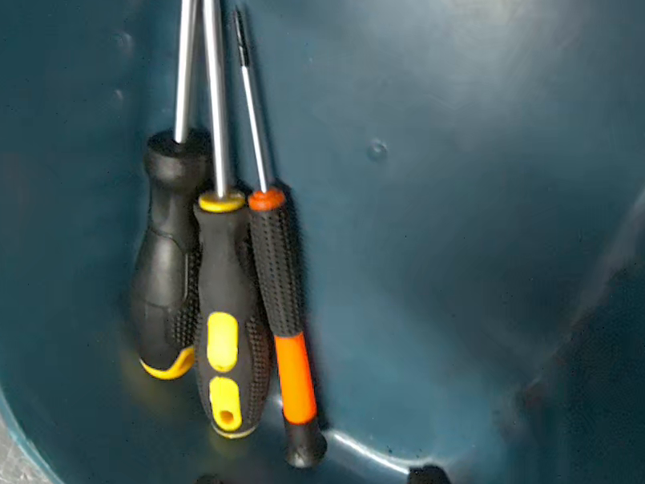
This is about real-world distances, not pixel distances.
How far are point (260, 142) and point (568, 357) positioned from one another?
0.102 m

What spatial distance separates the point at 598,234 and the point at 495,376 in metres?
0.051

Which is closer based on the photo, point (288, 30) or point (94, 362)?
point (288, 30)

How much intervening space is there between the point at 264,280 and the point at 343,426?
0.202 ft

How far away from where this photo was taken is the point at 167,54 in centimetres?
15.4

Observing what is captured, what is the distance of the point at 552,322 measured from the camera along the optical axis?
15.2 centimetres

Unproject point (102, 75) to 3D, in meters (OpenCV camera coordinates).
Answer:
(-0.060, -0.043, 0.144)

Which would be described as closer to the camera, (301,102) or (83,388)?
(301,102)

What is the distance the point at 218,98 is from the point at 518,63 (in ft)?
0.260

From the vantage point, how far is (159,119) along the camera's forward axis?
0.535 feet

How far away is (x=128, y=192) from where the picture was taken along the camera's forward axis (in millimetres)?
171

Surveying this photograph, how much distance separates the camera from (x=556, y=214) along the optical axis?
140 millimetres

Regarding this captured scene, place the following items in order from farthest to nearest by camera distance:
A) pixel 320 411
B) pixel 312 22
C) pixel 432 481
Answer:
pixel 320 411 > pixel 312 22 > pixel 432 481

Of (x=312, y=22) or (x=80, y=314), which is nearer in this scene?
(x=312, y=22)

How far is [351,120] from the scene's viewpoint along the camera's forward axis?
0.486 feet

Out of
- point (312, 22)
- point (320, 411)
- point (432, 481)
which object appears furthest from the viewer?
point (320, 411)

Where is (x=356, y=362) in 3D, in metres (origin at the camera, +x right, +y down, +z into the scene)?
(0.011, 0.036, 0.180)

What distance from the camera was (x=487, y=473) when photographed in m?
0.170

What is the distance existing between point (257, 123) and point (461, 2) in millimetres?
62

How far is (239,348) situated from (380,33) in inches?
3.85

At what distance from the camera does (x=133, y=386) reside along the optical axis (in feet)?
0.624

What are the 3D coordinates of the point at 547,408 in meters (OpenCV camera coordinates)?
(0.062, 0.042, 0.153)

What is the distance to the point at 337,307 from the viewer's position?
0.174m
